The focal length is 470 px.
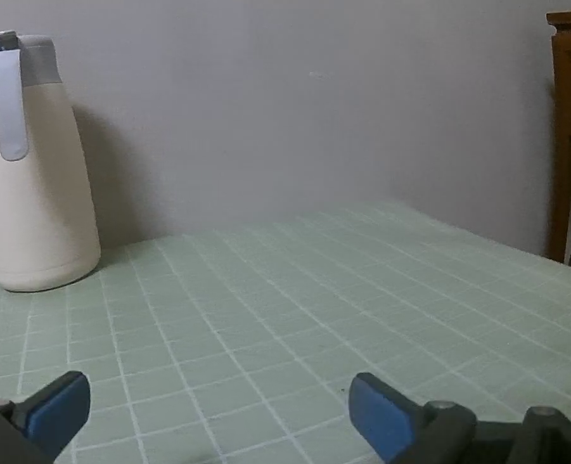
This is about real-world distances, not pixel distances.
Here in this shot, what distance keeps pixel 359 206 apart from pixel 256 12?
0.325 metres

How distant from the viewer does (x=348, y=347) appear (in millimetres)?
321

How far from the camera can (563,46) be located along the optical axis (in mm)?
727

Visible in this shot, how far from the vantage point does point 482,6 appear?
0.775m

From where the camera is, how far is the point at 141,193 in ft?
1.983

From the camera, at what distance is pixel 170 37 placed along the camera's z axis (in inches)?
22.73

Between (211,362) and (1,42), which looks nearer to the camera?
(211,362)

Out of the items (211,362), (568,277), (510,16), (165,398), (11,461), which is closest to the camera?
(11,461)

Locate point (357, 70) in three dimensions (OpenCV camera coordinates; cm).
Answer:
(11.4, -24.8, 69.5)

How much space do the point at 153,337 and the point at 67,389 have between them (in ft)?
0.800

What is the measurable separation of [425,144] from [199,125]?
0.386 metres

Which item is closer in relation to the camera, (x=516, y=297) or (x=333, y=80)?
(x=516, y=297)

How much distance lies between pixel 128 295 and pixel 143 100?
0.278 m

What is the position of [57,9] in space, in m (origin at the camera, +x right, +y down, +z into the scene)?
(-0.282, -0.294, 0.509)

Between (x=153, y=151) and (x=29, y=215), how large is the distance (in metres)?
0.212

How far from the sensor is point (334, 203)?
2.375ft

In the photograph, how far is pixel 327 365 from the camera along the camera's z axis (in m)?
0.301

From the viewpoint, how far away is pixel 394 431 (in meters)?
0.106

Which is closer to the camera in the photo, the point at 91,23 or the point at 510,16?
the point at 91,23

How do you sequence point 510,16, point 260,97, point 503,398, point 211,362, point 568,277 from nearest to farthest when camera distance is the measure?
point 503,398, point 211,362, point 568,277, point 260,97, point 510,16

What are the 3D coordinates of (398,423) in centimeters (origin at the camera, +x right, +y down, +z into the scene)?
(2.8, 4.5, 10.4)

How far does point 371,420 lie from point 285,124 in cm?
58.5

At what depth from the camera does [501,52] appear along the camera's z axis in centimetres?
81.3
